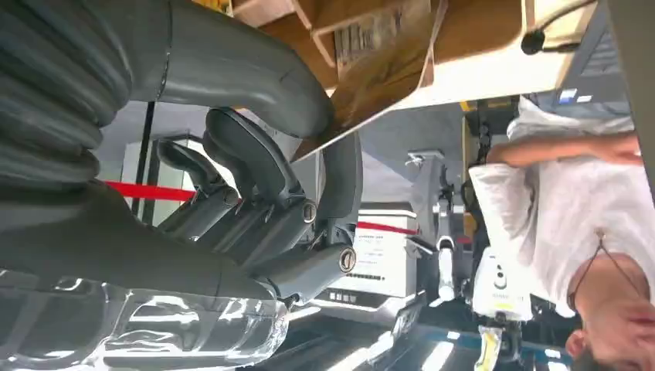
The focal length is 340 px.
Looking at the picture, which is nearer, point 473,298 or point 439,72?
point 439,72

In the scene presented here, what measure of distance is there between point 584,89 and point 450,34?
1.298 feet

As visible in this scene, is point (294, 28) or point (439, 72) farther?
point (439, 72)

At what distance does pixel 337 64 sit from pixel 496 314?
197.0 centimetres

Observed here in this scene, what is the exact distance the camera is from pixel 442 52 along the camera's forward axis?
0.546 feet

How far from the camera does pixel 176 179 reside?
3.020 metres

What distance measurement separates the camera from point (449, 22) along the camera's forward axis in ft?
0.556

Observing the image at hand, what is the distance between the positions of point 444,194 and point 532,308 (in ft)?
2.478

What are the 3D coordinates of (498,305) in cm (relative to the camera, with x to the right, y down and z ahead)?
(89.7, 61.8, 174.6)

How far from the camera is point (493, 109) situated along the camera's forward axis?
6.853ft

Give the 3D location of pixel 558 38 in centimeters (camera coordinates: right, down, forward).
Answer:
(24.8, -16.1, 35.6)

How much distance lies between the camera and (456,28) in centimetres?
16.6

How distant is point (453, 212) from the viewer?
2.013m

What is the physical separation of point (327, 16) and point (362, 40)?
0.075 feet

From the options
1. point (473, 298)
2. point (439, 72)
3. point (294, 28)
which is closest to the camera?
point (294, 28)

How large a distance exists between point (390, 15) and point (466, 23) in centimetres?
3.8

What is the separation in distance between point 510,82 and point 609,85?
0.383 ft

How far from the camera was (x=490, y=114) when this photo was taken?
209.4 cm

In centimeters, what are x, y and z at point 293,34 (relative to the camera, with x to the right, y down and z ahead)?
(-2.3, -10.1, 21.8)

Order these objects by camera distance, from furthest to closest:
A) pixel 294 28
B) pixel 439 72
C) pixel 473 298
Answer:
pixel 473 298 > pixel 439 72 > pixel 294 28

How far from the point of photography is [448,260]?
6.308 ft

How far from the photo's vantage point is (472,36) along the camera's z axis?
0.161 m

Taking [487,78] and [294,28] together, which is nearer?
[294,28]
